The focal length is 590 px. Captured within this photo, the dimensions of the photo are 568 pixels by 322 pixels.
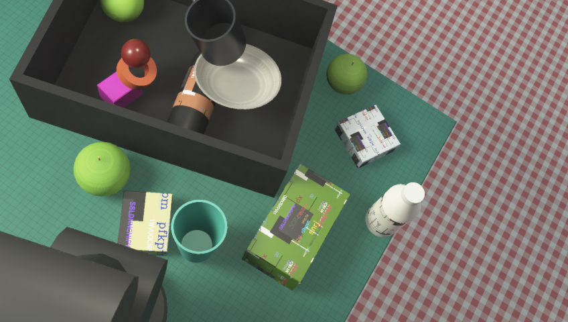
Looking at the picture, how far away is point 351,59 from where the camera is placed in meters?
0.981

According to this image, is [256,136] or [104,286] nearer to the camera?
[104,286]

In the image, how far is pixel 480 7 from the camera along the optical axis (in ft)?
7.106

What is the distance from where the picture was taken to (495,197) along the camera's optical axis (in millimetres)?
1886

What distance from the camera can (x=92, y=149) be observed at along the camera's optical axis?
2.762ft

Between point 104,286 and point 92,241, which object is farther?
point 92,241

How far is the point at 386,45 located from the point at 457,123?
360mm

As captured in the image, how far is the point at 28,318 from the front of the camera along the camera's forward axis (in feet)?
1.302

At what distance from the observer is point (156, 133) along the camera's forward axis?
0.834 metres

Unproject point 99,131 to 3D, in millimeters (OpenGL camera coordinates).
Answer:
(-276, 45, -885)

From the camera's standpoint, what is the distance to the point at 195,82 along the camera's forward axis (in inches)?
36.08

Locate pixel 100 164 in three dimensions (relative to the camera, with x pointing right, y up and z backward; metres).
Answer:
(-0.258, -0.004, -0.832)

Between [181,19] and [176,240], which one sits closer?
[176,240]

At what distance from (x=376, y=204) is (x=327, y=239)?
3.68 inches

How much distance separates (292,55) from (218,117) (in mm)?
180

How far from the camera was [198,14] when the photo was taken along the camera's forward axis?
87.3cm

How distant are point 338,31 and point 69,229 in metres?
1.528

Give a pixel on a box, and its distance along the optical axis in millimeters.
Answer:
[366,136], 968 millimeters

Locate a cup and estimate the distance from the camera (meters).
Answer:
[198,229], 0.890 meters
